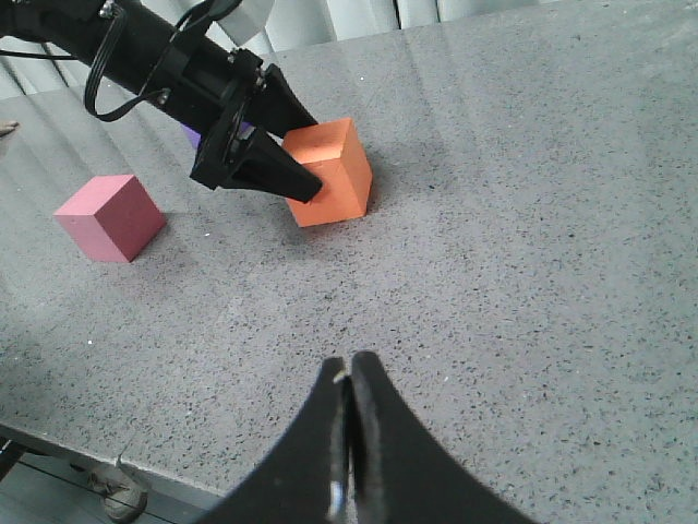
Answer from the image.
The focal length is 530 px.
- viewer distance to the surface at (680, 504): 20.9 centimeters
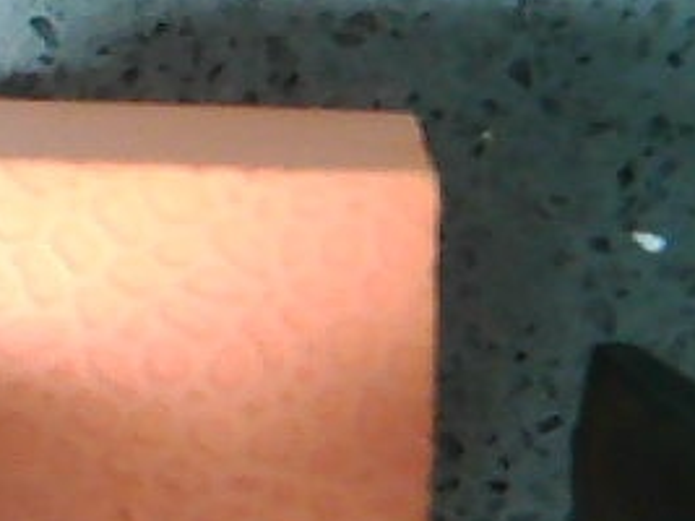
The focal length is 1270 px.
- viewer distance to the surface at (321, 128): 12.0 centimeters
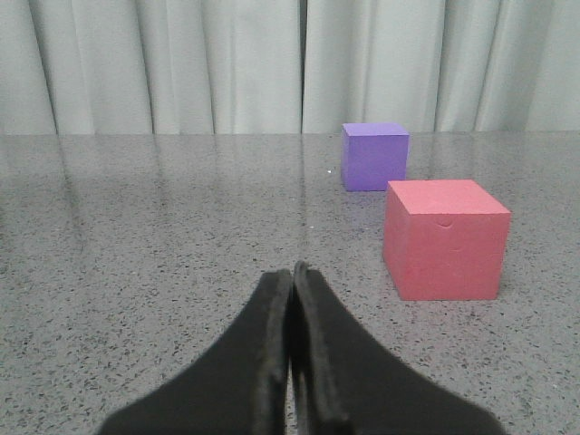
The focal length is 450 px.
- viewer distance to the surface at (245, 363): 7.0 centimeters
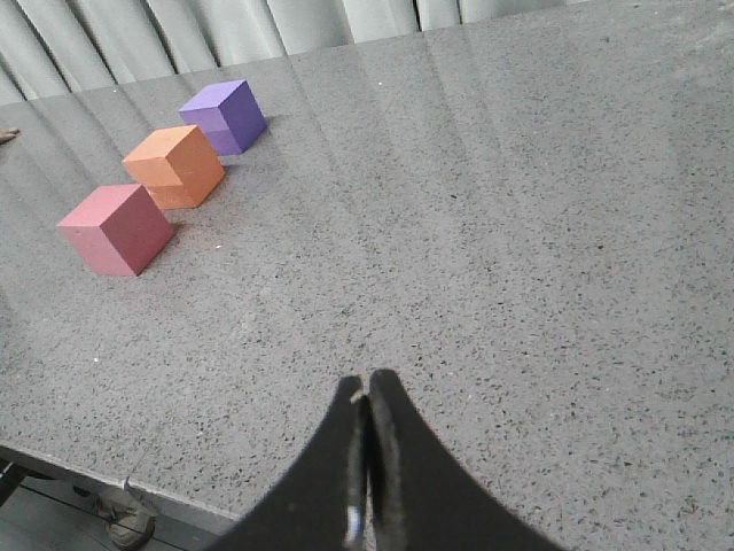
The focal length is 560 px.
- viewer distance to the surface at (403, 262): 39.5 centimeters
